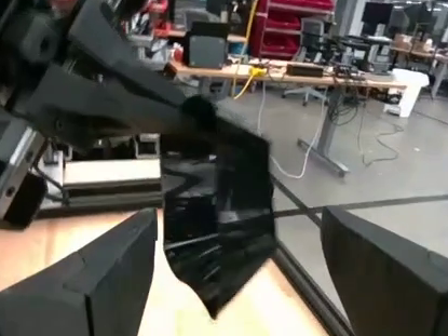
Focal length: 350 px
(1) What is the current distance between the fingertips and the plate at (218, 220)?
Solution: 0.043 m.
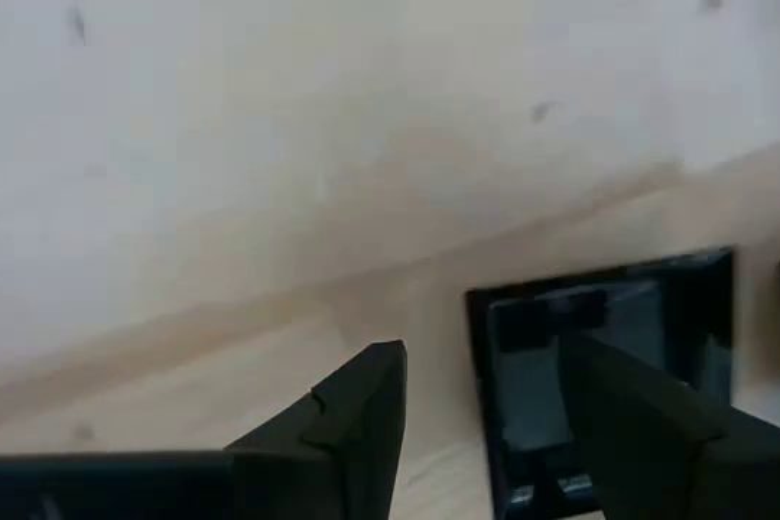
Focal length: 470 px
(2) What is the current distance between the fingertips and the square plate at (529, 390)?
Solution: 0.022 m.
